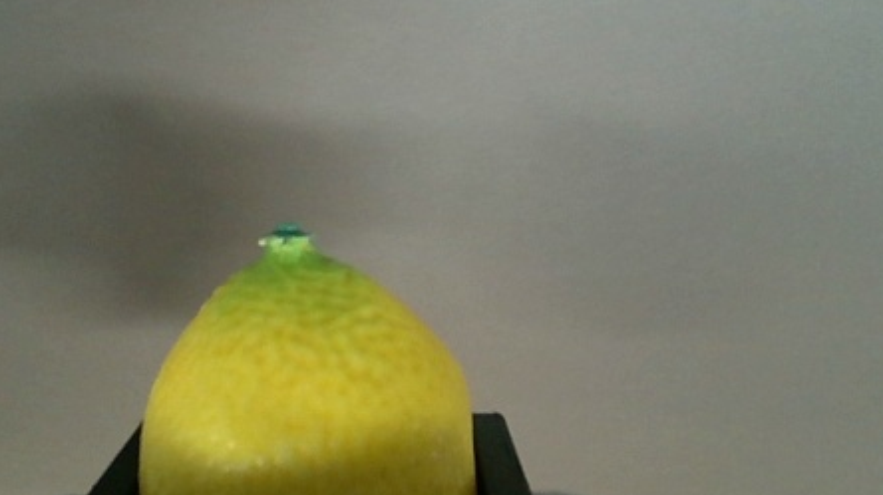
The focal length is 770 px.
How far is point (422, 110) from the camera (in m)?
0.25
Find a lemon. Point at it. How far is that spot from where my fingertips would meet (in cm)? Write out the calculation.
Where the fingertips would meet: at (323, 442), depth ~ 16.4 cm
Lemon: at (311, 472), depth ~ 11.2 cm
Ahead = object depth - fingertip depth = 11.2 - 16.4 = -5.2 cm
Right of the fingertips ~ 0.2 cm
Down from the fingertips ~ -1.4 cm
Straight-line distance = sqrt(ahead**2 + right**2 + down**2) = sqrt((-5.2)**2 + 0.2**2 + (-1.4)**2) = 5.4 cm
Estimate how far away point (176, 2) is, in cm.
23.0
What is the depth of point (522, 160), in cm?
26.2
